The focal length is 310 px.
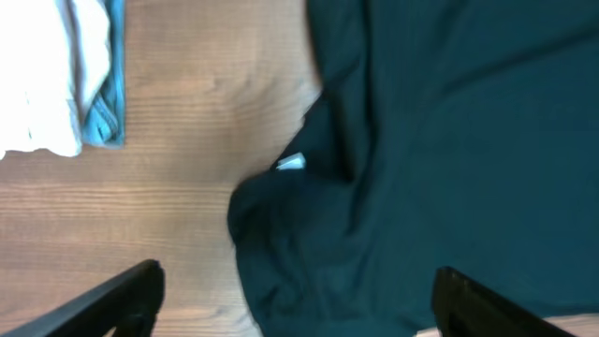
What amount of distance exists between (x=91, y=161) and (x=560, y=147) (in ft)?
1.796

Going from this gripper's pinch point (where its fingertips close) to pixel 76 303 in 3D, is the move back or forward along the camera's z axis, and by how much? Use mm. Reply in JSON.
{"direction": "back", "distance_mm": 31}

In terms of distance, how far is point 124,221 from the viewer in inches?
14.52

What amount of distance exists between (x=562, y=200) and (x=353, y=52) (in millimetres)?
303

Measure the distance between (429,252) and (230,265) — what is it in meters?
0.244

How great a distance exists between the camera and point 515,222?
0.361 metres

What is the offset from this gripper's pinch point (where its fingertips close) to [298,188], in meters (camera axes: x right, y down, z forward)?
(-0.002, -0.011, 0.259)

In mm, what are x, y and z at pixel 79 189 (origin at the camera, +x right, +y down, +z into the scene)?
(-267, 24, 363)

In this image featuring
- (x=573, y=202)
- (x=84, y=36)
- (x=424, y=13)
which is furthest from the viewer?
(x=573, y=202)

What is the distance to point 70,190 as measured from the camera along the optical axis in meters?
0.364

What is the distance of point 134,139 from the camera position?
1.157ft

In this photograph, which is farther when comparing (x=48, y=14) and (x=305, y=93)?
(x=305, y=93)

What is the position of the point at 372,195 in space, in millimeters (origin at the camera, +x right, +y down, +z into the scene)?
(81, 30, 347)

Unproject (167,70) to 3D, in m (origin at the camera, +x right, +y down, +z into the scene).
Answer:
(-0.150, -0.111, 0.340)

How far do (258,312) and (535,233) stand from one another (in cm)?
35.3

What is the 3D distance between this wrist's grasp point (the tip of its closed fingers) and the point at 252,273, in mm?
302

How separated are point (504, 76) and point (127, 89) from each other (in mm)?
424

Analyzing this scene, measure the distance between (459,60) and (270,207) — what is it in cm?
26.8

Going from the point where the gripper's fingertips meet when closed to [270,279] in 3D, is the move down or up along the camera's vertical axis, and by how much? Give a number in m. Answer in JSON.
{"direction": "down", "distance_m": 0.103}

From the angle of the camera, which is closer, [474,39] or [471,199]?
[474,39]

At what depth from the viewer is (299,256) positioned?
37.1cm

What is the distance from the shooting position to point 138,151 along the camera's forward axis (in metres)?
0.355

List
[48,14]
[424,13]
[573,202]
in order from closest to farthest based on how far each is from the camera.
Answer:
1. [48,14]
2. [424,13]
3. [573,202]

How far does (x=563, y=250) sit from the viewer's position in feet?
1.200

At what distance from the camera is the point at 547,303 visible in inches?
14.86

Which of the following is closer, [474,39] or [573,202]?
[474,39]

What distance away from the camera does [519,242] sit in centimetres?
36.5
